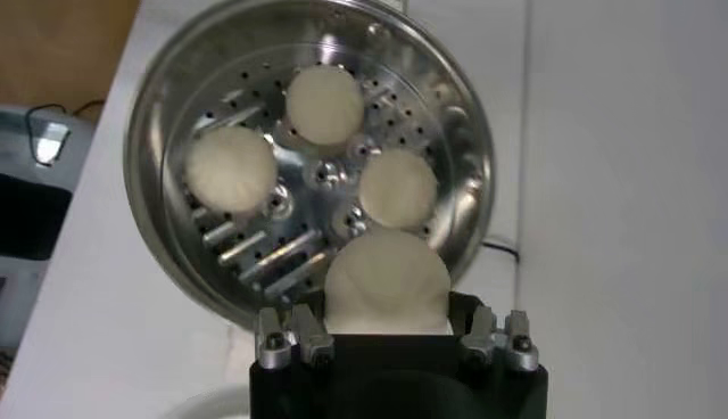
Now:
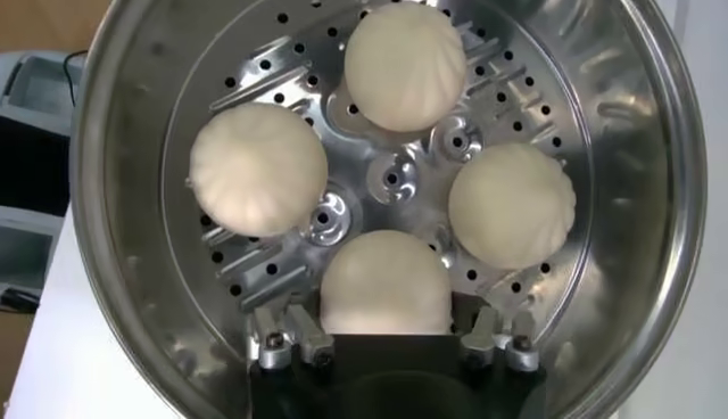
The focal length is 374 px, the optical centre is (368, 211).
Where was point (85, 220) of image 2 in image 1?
[131, 189]
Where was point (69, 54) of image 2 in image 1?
[31, 108]
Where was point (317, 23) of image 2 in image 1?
[267, 78]
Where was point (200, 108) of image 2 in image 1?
[189, 132]
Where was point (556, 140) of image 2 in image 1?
[428, 148]
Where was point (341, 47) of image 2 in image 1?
[284, 92]
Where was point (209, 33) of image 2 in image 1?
[196, 85]
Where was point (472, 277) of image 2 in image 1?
hidden
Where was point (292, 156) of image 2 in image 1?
[255, 155]
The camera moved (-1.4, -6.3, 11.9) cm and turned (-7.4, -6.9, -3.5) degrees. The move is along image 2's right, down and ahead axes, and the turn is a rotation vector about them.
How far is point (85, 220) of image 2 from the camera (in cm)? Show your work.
In image 1: (131, 189)
Lens distortion: small
With the camera's turn undone = (131, 189) rotated by (7.4, 6.9, 3.5) degrees = (190, 130)
Shift in x = 190 − 85 = 105 px
Pixels from centre = 190 − 368 = -178 px
Depth = (focal length × move right − pixels from centre × move ahead) ÷ shift = (374 × (-1.4) − (-178) × 11.9) ÷ 105 = (-523.6 − (-2118.2)) ÷ 105 = 1594.6 ÷ 105 = 15.2 cm
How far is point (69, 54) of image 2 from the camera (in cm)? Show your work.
In image 1: (31, 108)
Lens distortion: small
With the camera's turn undone = (31, 108) rotated by (7.4, 6.9, 3.5) degrees = (100, 48)
Shift in x = 100 − 69 = 31 px
Pixels from centre = 100 − 368 = -268 px
Depth = (focal length × move right − pixels from centre × move ahead) ÷ shift = (374 × (-1.4) − (-268) × 11.9) ÷ 31 = (-523.6 − (-3189.2)) ÷ 31 = 2665.6 ÷ 31 = 86.0 cm
